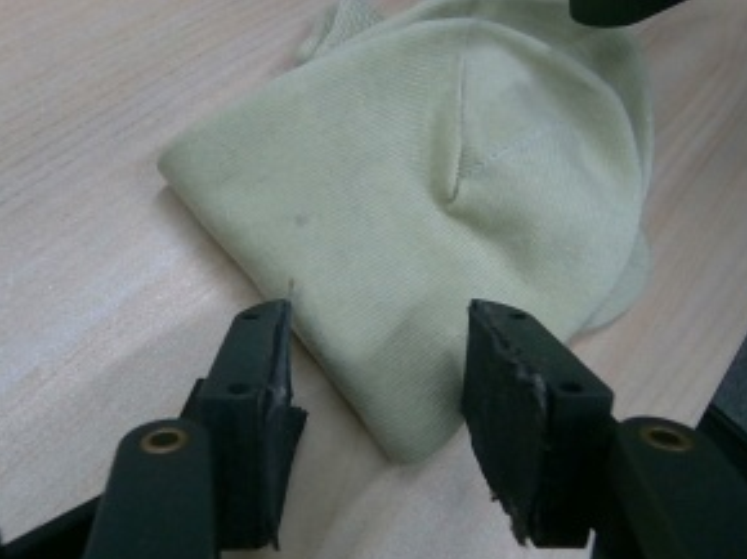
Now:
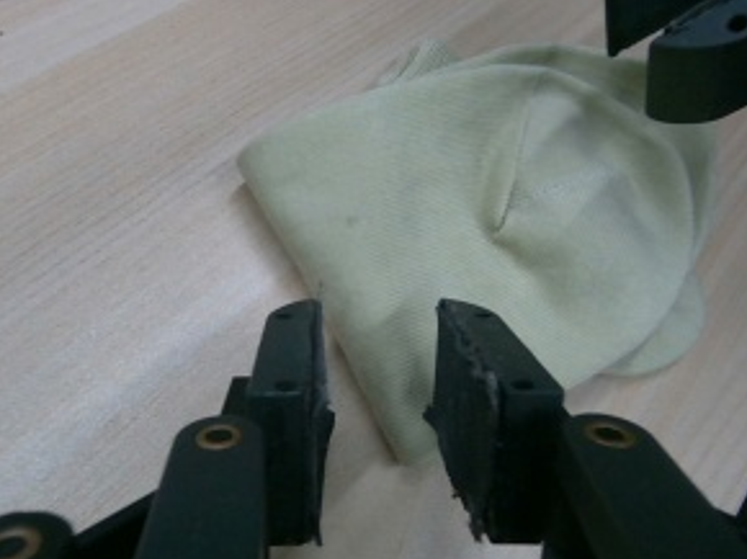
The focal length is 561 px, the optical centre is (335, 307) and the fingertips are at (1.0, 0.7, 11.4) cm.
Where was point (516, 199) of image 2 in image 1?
[466, 166]
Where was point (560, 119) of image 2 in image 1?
[497, 73]
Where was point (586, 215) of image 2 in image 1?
[539, 175]
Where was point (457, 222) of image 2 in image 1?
[409, 200]
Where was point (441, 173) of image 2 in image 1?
[385, 150]
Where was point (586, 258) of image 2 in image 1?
[545, 220]
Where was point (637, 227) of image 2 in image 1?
[589, 180]
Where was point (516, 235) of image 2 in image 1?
[472, 205]
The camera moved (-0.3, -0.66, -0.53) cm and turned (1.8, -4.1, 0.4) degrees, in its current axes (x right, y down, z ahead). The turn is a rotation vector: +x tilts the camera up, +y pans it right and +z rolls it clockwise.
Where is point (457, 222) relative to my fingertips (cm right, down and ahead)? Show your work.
In image 1: (409, 200)
Lens distortion: small
Without the rotation = (409, 200) rotated by (-1.8, 4.1, -0.4) degrees = (449, 216)
Shift in x = 449 - 457 = -8 px, too small to triangulate
Estimated depth ~ 11.2 cm
Right of the camera = (x - centre x) * depth / focal length = (457 - 335) * 11.2 / 561 = 2.4 cm
Down from the camera = (y - centre y) * depth / focal length = (222 - 307) * 11.2 / 561 = -1.7 cm
From the fingertips = (right, down, depth) - fingertips = (2.4, -1.7, 11.2) - (1.0, 0.7, 11.4) = (1.4, -2.4, -0.2) cm
Would the fingertips close on that exact spot? no
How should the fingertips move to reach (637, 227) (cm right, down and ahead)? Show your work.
In image 1: (589, 180)
Lens distortion: small
Without the rotation = (589, 180) rotated by (-1.8, 4.1, -0.4) degrees = (636, 192)
Shift in y = 192 - 227 = -35 px
Pixels from centre = 192 - 307 = -115 px
Depth = (focal length * move down - pixels from centre * move ahead) / shift = (561 * (-0.66) - (-115) * (-0.53)) / (-35) = (-370.26 - 60.95) / (-35) = -431.21 / (-35) = 12.3 cm
Right of the camera = (x - centre x) * depth / focal length = (637 - 335) * 12.3 / 561 = 6.6 cm
Down from the camera = (y - centre y) * depth / focal length = (227 - 307) * 12.3 / 561 = -1.8 cm
From the fingertips = (right, down, depth) - fingertips = (6.6, -1.8, 12.3) - (1.0, 0.7, 11.4) = (5.6, -2.5, 0.9) cm
Would the fingertips close on that exact spot? no
